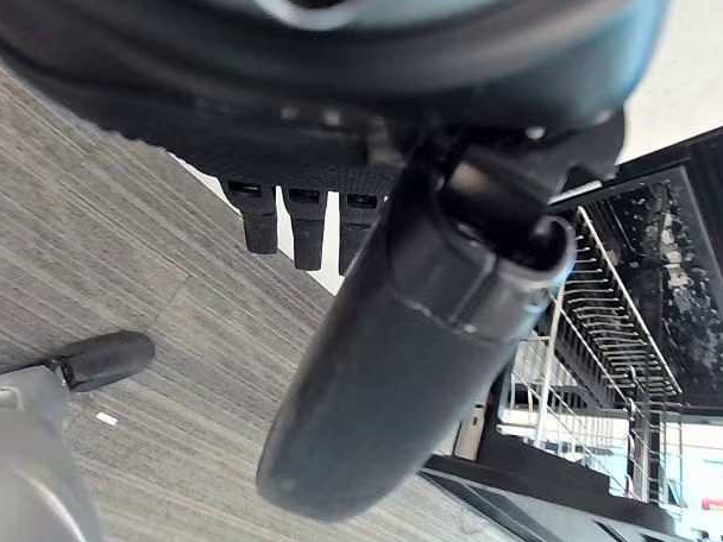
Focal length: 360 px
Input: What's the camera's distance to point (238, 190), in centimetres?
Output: 10.0
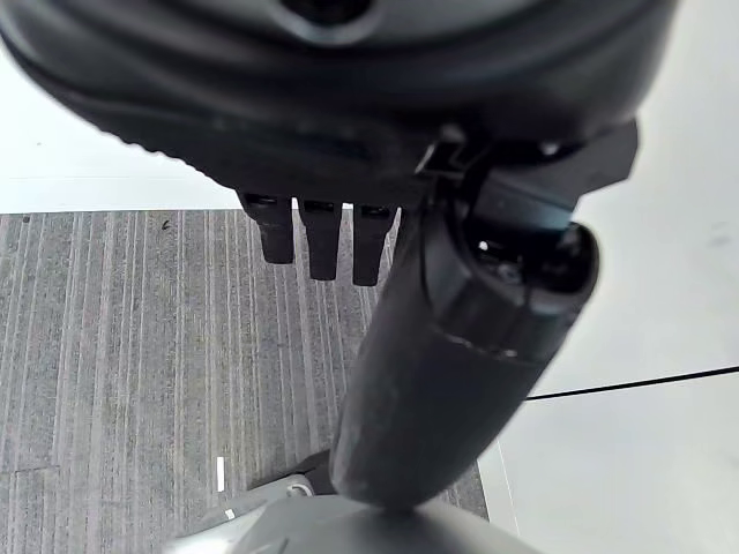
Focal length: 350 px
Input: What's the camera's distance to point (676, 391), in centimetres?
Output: 27.1
